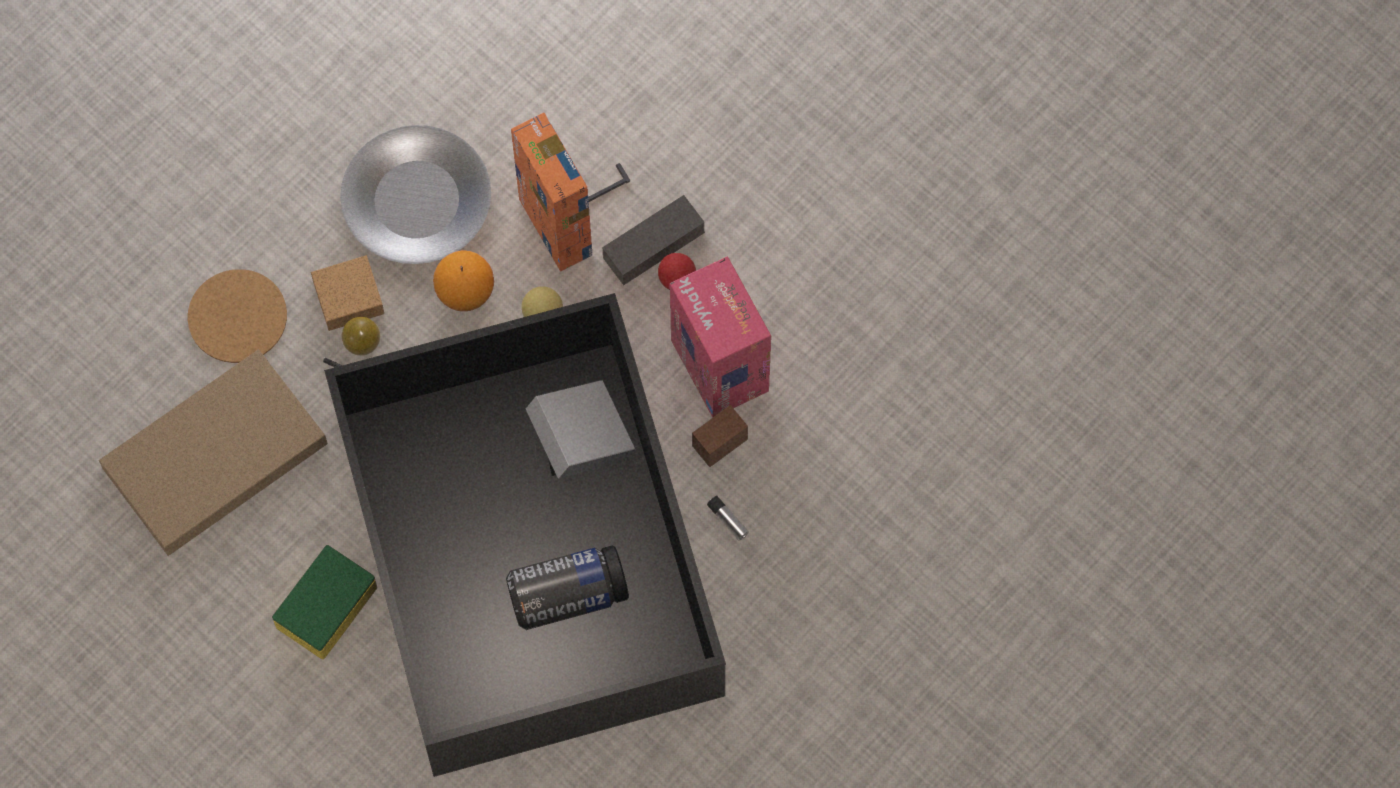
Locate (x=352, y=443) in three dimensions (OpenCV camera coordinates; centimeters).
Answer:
(-34.3, 4.9, 379.6)

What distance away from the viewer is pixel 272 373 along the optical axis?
3919mm

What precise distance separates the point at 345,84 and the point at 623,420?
0.480 metres

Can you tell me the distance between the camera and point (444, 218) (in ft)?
13.137

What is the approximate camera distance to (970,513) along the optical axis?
153.38 inches

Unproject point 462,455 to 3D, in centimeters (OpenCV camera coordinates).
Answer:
(-24.2, 6.3, 391.5)

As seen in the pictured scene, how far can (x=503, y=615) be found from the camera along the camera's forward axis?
3.857 m

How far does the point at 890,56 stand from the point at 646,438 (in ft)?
1.747

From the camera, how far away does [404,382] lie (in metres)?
3.890

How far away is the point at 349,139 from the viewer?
404.0cm

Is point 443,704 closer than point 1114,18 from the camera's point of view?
Yes

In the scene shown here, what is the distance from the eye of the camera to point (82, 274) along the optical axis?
156.99 inches

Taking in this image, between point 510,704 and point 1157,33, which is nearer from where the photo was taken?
point 510,704

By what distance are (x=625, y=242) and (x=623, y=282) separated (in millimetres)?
42

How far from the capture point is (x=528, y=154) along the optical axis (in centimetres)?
383.5

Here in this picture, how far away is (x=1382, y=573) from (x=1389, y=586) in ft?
0.049
